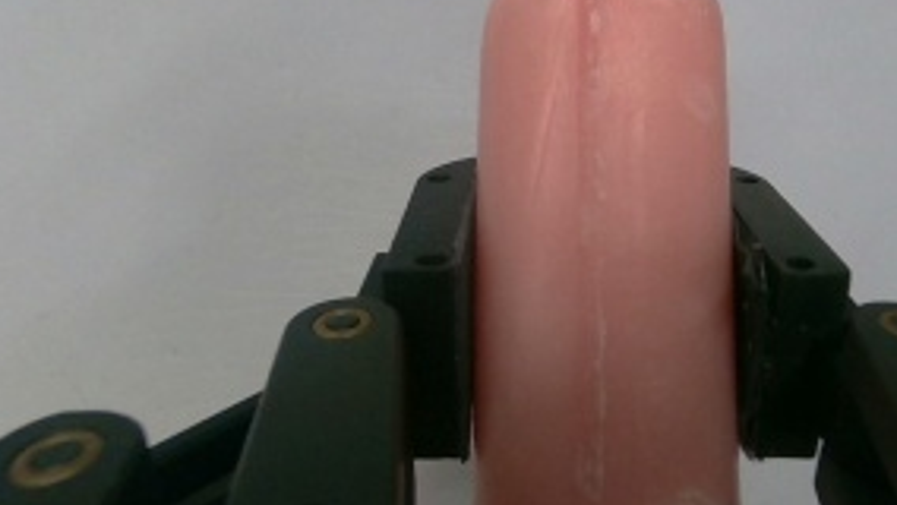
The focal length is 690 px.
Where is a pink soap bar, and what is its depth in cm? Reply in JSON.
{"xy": [604, 446], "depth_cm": 7.5}
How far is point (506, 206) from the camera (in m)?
0.08
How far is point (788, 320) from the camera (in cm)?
7.7
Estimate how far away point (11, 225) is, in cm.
14.3
